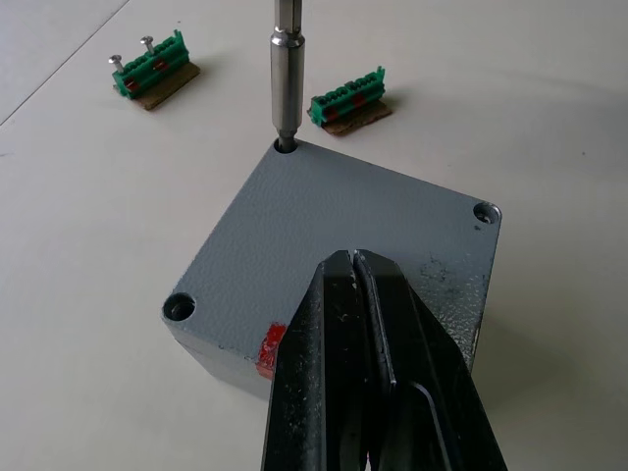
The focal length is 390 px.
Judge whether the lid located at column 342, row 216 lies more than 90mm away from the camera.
yep
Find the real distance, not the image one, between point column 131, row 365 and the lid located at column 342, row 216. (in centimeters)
9.4cm
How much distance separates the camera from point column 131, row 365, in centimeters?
13.7cm
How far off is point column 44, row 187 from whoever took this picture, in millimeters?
177mm
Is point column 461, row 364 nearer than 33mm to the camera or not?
nope
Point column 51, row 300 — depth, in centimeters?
14.9cm
